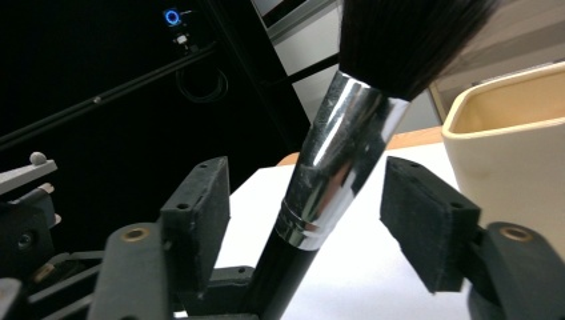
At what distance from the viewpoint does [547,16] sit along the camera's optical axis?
3.305 ft

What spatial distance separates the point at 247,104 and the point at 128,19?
2.310ft

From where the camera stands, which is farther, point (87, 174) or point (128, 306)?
point (87, 174)

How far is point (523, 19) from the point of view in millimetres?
1044

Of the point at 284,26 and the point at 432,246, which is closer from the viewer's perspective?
the point at 432,246

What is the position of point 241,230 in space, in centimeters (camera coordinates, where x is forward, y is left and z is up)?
(45.7, 6.3, -11.1)

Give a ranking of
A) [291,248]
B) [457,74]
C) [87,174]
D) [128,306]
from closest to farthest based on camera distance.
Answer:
1. [128,306]
2. [291,248]
3. [87,174]
4. [457,74]

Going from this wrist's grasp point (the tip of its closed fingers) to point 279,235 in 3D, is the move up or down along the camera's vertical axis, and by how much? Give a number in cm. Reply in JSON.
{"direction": "down", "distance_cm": 1.7}

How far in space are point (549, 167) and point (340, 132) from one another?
142 mm

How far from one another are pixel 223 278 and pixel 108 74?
1.36m

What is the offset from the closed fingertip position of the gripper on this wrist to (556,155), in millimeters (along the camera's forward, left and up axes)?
(29, -126, 9)

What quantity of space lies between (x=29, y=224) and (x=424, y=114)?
1.56 m

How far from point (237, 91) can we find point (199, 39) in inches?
13.20

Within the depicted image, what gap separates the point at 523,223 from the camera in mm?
170

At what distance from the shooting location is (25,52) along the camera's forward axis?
1037 millimetres

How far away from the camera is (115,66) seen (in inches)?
48.27

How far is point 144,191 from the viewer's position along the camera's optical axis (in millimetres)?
1295

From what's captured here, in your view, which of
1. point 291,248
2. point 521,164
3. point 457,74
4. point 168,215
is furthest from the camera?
point 457,74

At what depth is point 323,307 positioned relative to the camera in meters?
0.25

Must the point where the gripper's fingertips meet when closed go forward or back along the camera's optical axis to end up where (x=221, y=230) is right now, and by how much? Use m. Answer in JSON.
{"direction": "back", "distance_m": 0.021}

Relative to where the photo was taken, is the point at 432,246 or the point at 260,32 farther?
the point at 260,32

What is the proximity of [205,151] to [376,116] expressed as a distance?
1505 millimetres

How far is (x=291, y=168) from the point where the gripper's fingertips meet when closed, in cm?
47.3

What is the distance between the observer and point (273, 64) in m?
1.52

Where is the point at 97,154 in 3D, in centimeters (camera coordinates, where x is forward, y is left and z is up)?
(118.1, 75.5, 2.3)

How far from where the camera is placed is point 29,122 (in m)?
1.03

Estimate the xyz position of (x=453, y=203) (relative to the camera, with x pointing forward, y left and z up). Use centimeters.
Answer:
(7.3, -4.4, -1.1)
